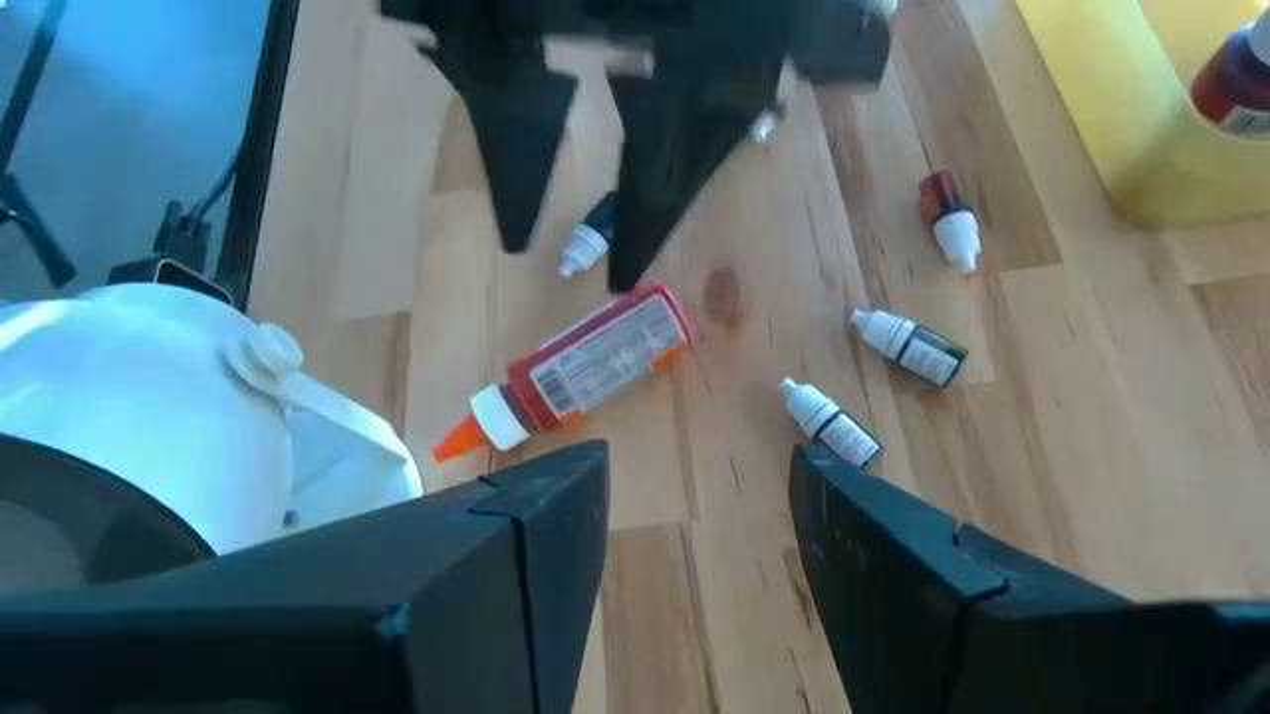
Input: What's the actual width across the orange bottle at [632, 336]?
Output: 1.4 inches
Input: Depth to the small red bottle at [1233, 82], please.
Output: 8.9 inches
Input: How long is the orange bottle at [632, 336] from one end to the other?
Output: 5.1 inches
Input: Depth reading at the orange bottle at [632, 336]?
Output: 10.6 inches
